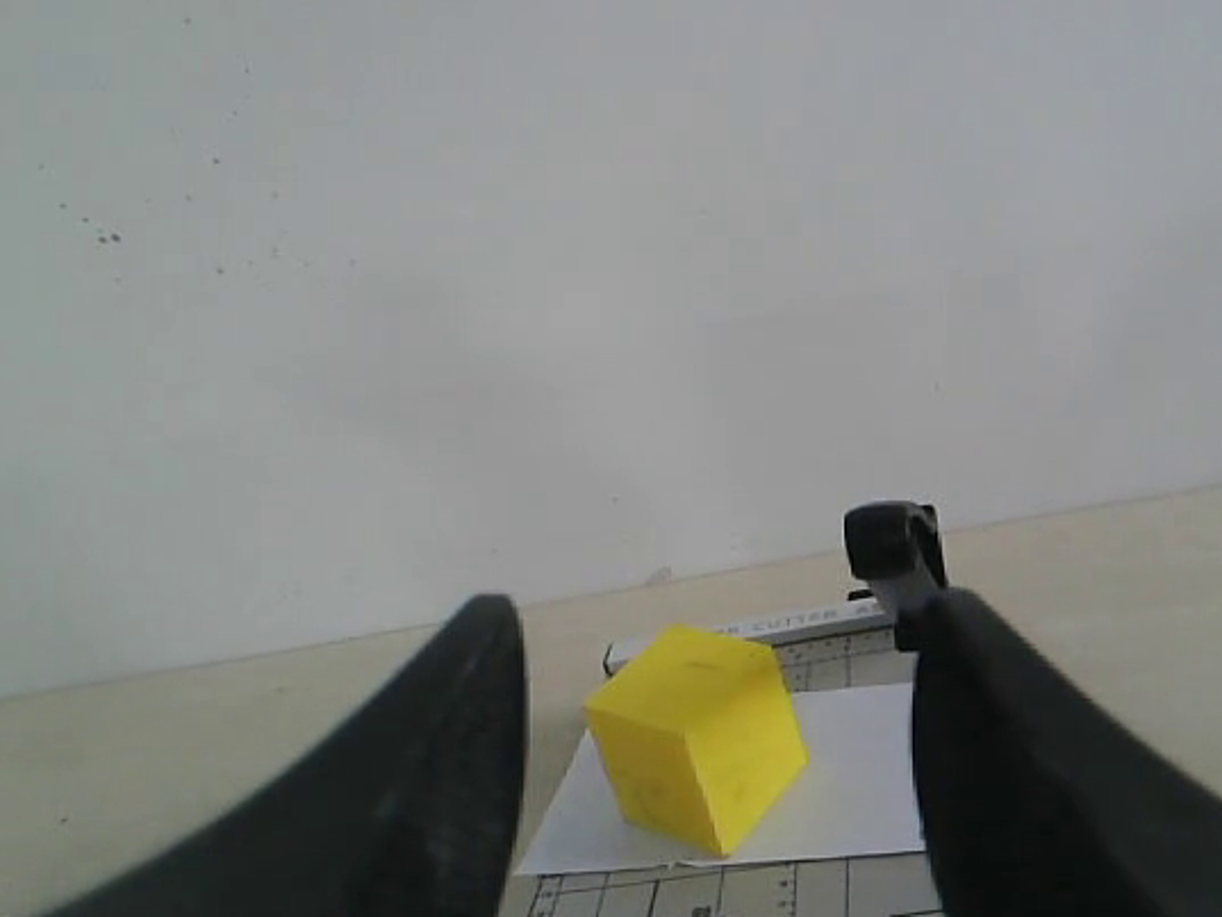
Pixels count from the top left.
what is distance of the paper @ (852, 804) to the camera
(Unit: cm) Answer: 46.8 cm.
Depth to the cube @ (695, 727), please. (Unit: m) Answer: 0.444 m.
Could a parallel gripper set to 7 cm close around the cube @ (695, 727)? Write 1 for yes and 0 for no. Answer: 0
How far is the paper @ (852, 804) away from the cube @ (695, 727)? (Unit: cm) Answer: 7.9 cm.
